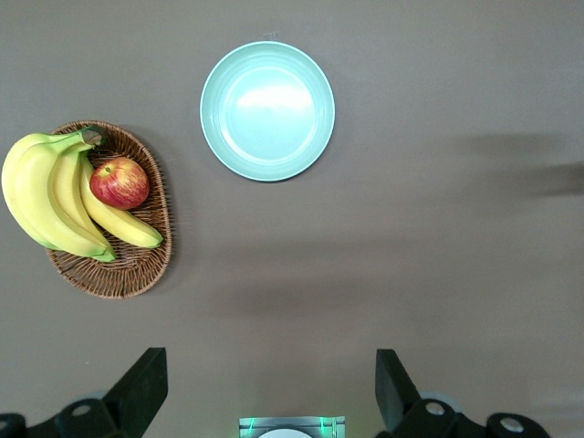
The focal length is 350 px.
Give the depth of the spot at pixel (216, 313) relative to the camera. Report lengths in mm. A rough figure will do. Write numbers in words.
six hundred five millimetres
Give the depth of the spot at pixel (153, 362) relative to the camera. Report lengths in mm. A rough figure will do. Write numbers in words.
one hundred thirty-six millimetres
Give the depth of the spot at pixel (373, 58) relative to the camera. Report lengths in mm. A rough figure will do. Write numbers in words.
five hundred twenty-two millimetres
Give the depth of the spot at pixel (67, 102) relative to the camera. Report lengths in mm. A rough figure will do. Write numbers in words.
five hundred forty millimetres
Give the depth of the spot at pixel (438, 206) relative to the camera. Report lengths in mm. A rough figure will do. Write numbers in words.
five hundred sixty-four millimetres
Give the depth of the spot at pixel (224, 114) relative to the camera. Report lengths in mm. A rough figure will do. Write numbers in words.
five hundred thirty-one millimetres
